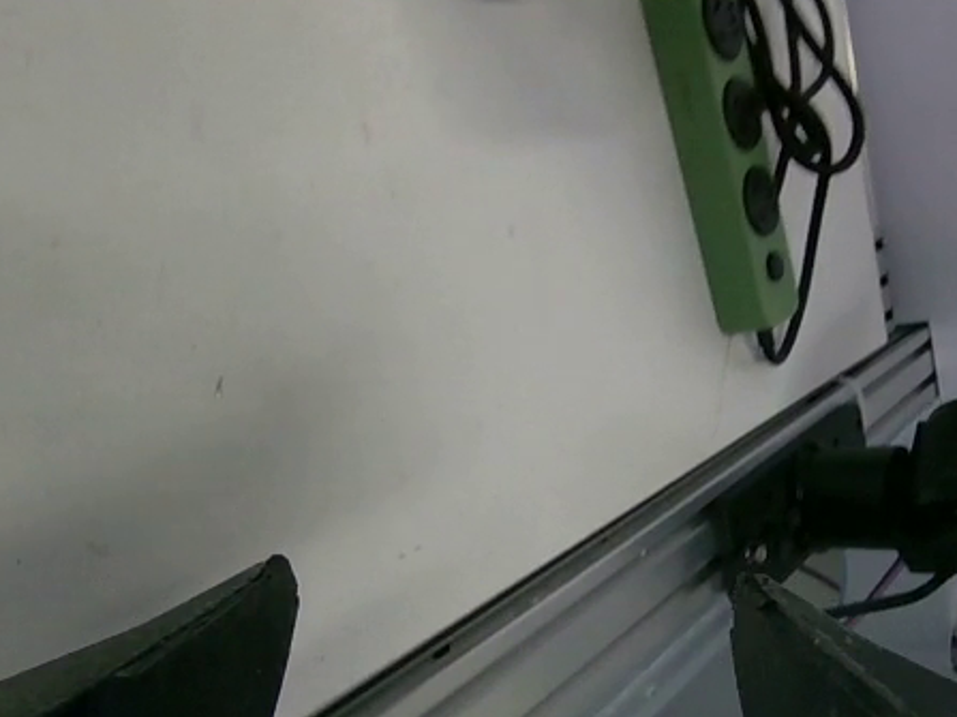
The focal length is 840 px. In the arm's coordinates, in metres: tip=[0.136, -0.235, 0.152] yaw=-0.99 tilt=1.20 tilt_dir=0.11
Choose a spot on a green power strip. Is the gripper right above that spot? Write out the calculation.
Green power strip: at (692, 16)
Spot straight below the gripper: (161, 575)
Gap right in the picture ≈ 0.219 m
Gap up in the picture ≈ 0.270 m
Picture right, in the arm's axes = (cos(yaw), sin(yaw)) = (cos(-0.99), sin(-0.99)) = (0.549, -0.836)
Picture up, in the arm's axes = (-sin(yaw), cos(yaw)) = (0.836, 0.549)
Move = gap right · picture right + gap up · picture up = 0.219 · (0.549, -0.836) + 0.270 · (0.836, 0.549) = (0.346, -0.035) m
Target = tip + move = (0.136, -0.235) + (0.346, -0.035) = (0.482, -0.270) m
Length of the move = √(0.346² + (-0.035)²) = 0.348 m
Lined up (within 0.02 m)? 0.348 ≥ 0.02, so no
